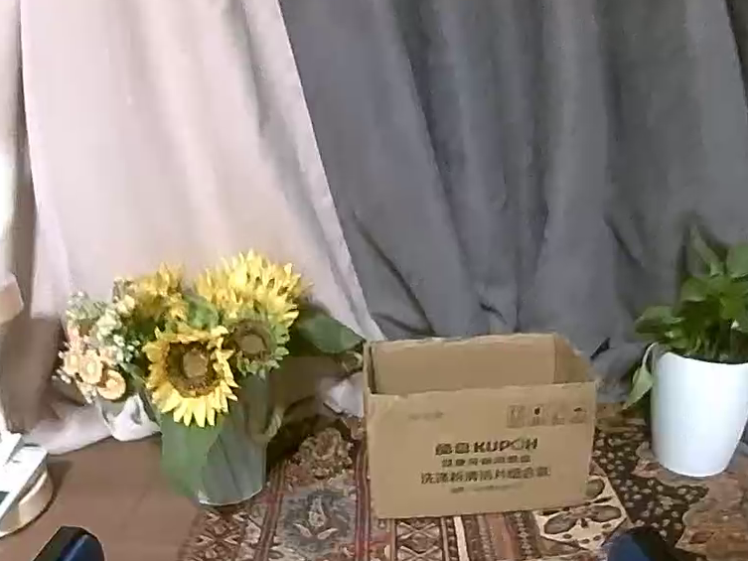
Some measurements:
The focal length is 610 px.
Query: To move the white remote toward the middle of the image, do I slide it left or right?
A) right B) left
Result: A
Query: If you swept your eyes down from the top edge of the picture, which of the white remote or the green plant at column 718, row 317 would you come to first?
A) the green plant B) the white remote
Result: A
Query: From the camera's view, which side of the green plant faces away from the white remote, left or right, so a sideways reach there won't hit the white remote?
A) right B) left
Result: A
